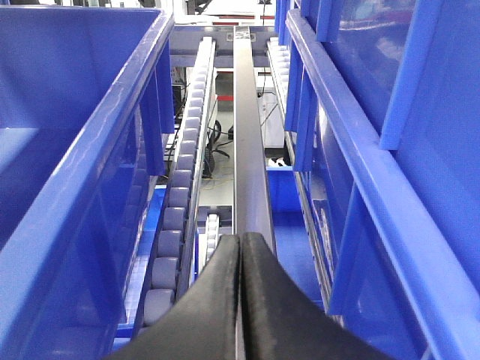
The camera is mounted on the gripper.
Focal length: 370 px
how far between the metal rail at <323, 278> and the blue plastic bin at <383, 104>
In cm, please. 20.1 cm.
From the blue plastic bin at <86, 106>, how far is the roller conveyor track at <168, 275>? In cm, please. 29.8 cm.
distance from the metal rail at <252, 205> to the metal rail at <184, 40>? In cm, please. 72.9 cm.
